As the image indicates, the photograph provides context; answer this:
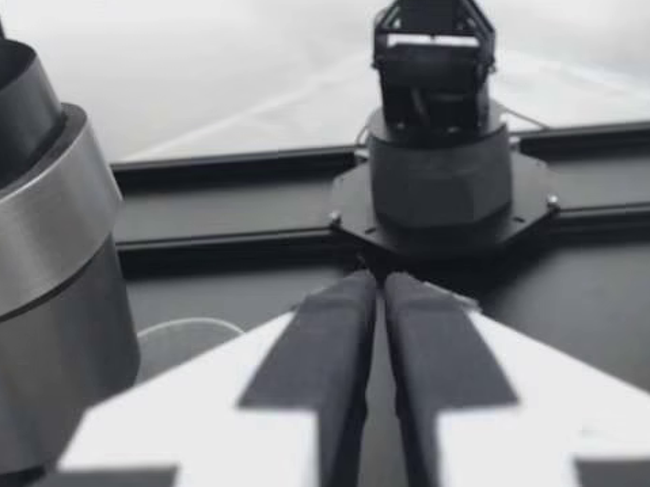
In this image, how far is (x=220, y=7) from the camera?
36.95 inches

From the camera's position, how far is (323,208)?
79.4 centimetres

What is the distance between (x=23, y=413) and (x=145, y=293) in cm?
43.9

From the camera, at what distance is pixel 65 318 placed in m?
0.278

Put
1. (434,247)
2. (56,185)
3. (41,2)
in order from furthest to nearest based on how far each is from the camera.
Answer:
(41,2)
(434,247)
(56,185)

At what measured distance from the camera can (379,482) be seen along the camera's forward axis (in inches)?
20.11

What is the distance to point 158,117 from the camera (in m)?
0.998

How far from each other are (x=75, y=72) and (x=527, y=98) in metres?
0.494

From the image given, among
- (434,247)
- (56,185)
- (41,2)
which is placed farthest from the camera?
(41,2)

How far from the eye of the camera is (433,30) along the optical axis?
2.077ft

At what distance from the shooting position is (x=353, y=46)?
3.172 ft

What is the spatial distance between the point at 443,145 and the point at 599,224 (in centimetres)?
15.1

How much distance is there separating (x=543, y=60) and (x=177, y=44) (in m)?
0.404

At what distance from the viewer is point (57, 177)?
0.861 ft

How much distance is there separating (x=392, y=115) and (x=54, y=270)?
472 millimetres

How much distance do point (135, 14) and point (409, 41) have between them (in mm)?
411

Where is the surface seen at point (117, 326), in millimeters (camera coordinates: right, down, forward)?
(-72, 29, 306)

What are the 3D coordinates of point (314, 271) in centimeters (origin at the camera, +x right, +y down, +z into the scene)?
(-0.9, 2.3, 70.8)

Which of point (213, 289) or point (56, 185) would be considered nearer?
point (56, 185)

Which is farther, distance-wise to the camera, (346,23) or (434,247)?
(346,23)

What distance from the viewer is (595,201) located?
74.5cm

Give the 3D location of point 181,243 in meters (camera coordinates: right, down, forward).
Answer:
(-0.121, 0.000, 0.744)
